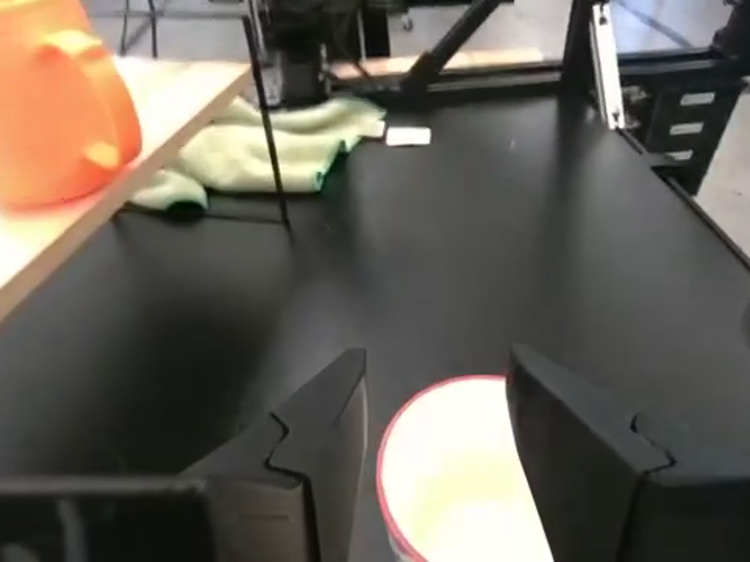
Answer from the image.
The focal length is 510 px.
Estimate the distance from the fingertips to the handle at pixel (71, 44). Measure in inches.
8.1 in away.

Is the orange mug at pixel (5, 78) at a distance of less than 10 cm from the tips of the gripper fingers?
No.

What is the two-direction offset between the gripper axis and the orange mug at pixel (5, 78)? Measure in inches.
The gripper should go 6.8 in left and 2.6 in up.

